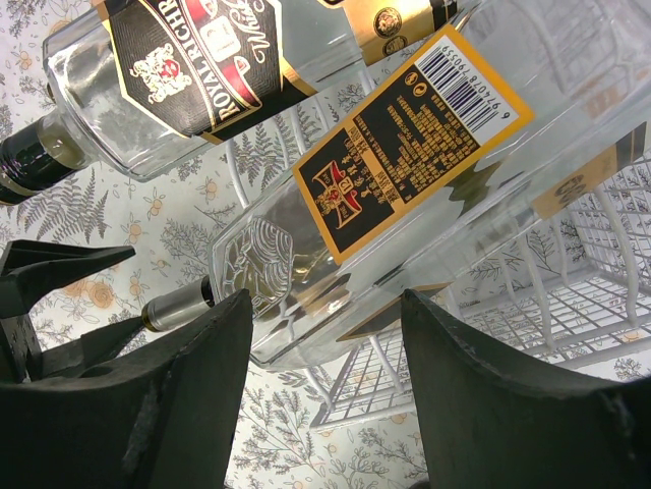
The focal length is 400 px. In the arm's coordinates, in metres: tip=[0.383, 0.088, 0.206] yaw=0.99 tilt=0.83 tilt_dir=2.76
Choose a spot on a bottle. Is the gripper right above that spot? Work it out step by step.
Bottle: pixel (155, 78)
Where the gripper would land: (324, 300)
Gap right in the image ~ -0.065 m
Gap up in the image ~ 0.085 m
Image right, in the arm's axes = (cos(yaw), sin(yaw)) = (cos(0.99), sin(0.99)) = (0.549, 0.836)
Image up, in the arm's axes = (-sin(yaw), cos(yaw)) = (-0.836, 0.549)
Move = gap right * image right + gap up * image up = -0.065 * (0.549, 0.836) + 0.085 * (-0.836, 0.549) = (-0.107, -0.008) m
Target = tip + move = (0.383, 0.088) + (-0.107, -0.008) = (0.276, 0.080) m
Distance to move = sqrt((-0.107)**2 + (-0.008)**2) = 0.107 m
Lined up (within 0.02 m)? 0.107 >= 0.02, so no
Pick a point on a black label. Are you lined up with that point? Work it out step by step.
Black label: pixel (199, 63)
Where the gripper would land: (324, 300)
Gap right in the image ~ -0.047 m
Gap up in the image ~ 0.089 m
Image right, in the arm's axes = (cos(yaw), sin(yaw)) = (cos(0.99), sin(0.99)) = (0.549, 0.836)
Image up, in the arm's axes = (-sin(yaw), cos(yaw)) = (-0.836, 0.549)
Move = gap right * image right + gap up * image up = -0.047 * (0.549, 0.836) + 0.089 * (-0.836, 0.549) = (-0.100, 0.010) m
Target = tip + move = (0.383, 0.088) + (-0.100, 0.010) = (0.283, 0.098) m
Distance to move = sqrt((-0.100)**2 + 0.010**2) = 0.100 m
Lined up (within 0.02 m)? 0.100 >= 0.02, so no
